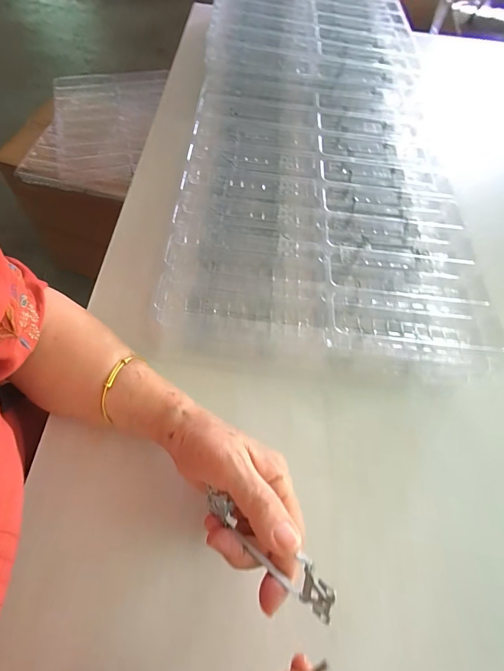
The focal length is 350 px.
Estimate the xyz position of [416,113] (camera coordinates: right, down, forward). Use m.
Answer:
(0.249, -0.342, 0.533)

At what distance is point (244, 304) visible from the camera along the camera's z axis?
1.213 ft

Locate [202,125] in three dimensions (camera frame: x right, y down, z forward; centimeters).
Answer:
(-7.1, -29.9, 47.1)

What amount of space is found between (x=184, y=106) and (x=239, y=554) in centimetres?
62.7

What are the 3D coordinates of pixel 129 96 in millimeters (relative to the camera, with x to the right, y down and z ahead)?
(-362, -708, 952)

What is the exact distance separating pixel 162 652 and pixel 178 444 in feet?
0.517

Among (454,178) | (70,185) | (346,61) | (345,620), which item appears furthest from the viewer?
(454,178)

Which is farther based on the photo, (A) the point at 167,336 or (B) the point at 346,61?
(B) the point at 346,61

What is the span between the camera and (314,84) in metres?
0.515

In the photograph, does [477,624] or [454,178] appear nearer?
[477,624]

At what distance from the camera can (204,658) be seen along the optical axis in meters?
0.291

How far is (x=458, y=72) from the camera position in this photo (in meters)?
0.836

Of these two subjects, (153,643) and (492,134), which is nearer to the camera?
(153,643)

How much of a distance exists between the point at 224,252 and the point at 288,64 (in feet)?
1.186

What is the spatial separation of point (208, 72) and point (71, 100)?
25.38 inches

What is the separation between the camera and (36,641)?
28.6 centimetres

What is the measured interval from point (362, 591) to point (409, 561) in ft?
0.183

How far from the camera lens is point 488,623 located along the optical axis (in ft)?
1.153

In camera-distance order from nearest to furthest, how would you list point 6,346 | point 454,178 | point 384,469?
1. point 6,346
2. point 384,469
3. point 454,178

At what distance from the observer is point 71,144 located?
816 millimetres

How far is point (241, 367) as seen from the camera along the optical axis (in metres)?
0.390

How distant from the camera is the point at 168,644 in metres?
0.291

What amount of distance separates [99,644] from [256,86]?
672 millimetres
